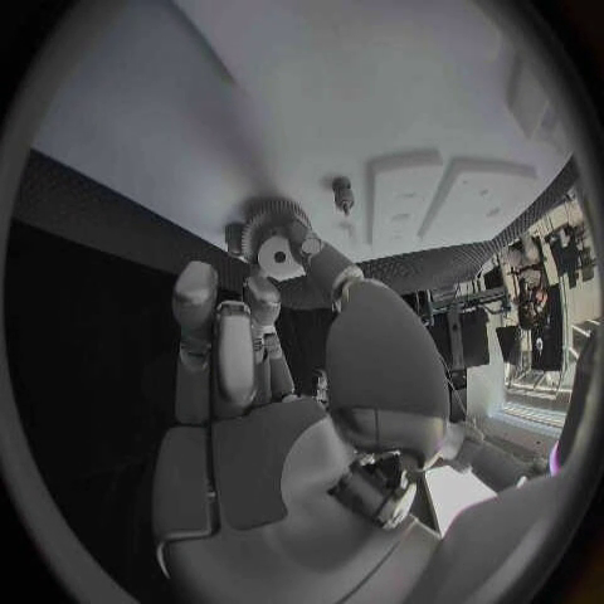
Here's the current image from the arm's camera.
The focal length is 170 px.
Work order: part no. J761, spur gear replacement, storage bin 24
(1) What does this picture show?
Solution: A fisheye view of a robotic hand with its fingers by a toothed gear at the edge of a pale tabletop, with a cluttered, brightly lit area off to the right.
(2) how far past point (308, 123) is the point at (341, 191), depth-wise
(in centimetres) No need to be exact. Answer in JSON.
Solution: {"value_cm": 4}
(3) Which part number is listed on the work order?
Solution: J761
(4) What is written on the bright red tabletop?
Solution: The tabletop isn't red; it's pale grey or white, and no writing is visible on it.
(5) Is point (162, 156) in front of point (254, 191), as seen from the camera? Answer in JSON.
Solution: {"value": true}
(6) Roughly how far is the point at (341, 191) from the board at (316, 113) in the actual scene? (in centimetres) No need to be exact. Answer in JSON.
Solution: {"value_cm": 5}
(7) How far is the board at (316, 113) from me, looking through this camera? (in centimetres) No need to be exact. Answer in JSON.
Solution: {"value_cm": 6}
